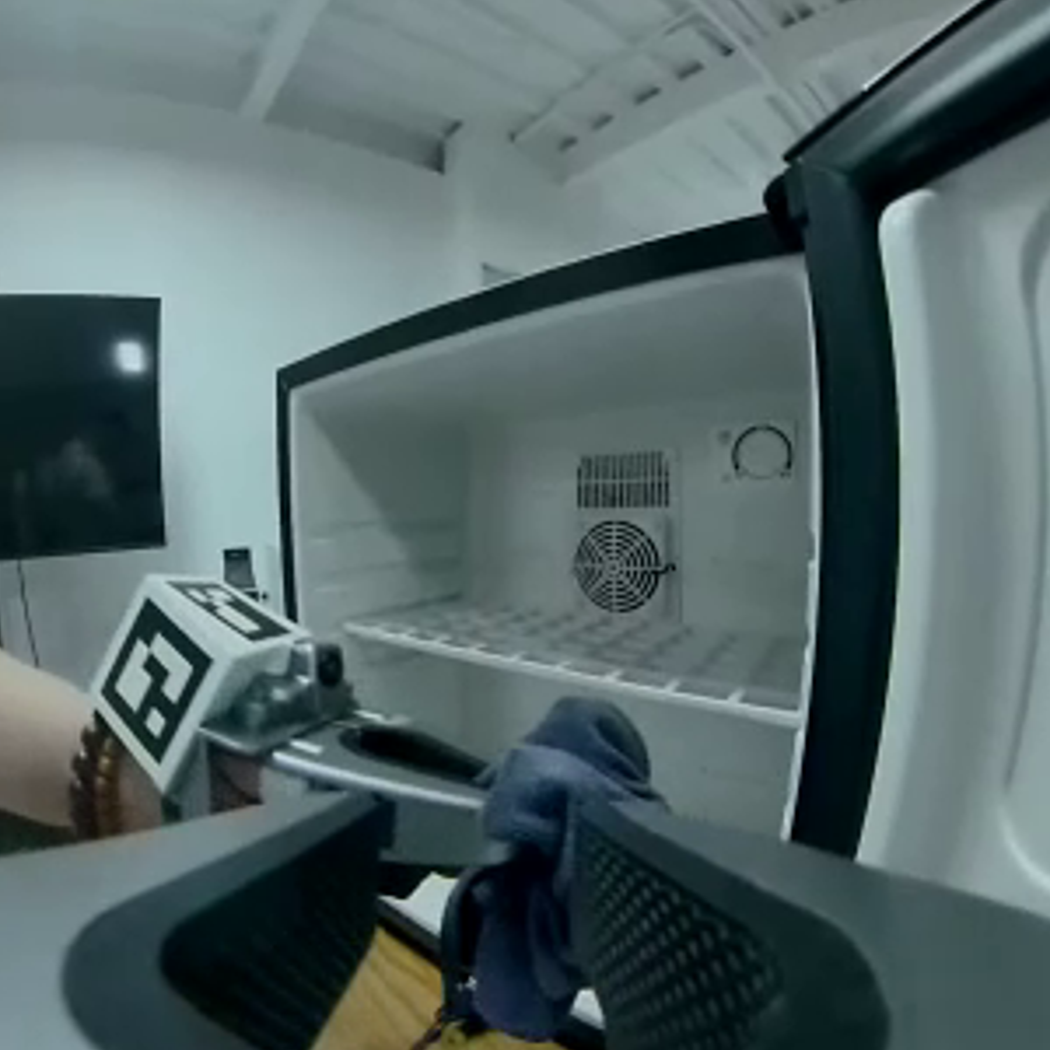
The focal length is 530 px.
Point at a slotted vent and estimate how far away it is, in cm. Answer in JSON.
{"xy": [614, 481], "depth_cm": 45.9}
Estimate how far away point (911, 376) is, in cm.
9.9
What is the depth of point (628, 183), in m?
2.651
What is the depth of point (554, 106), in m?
2.012
